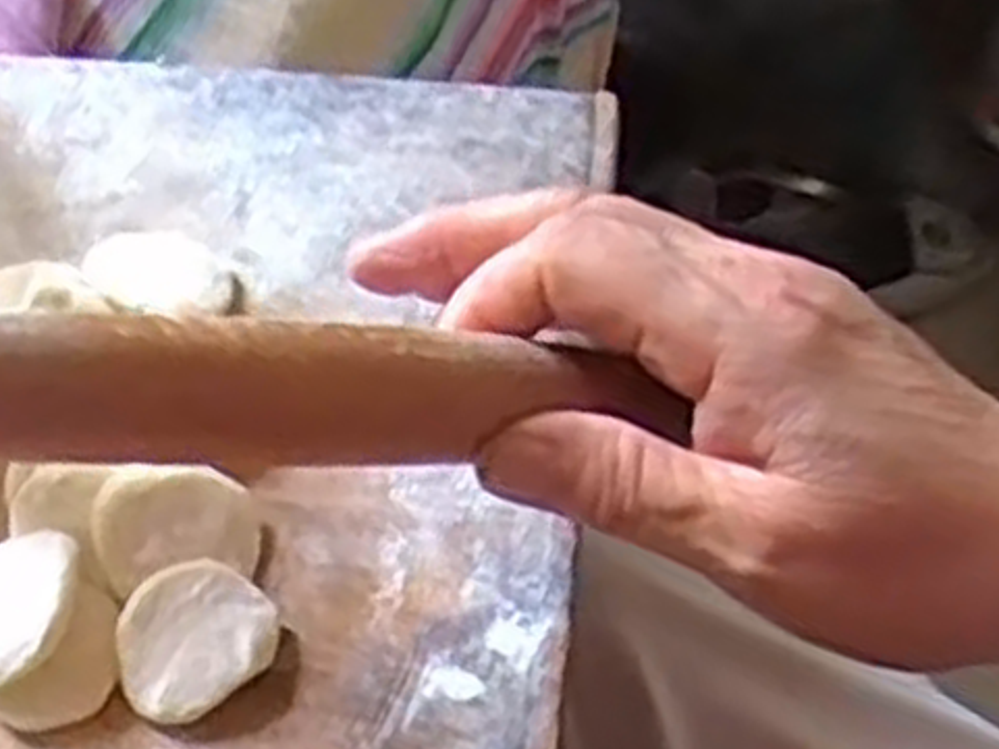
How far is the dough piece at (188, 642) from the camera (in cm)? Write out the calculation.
Edges: (194, 560), (194, 723)
True size ≈ 3.5 cm
Apparent size = 723 − 560 = 163 px
Focal length ≈ 1580 px
Distance = focal length × true size / apparent size = 1580 × 3.5 / 163 = 33.9 cm
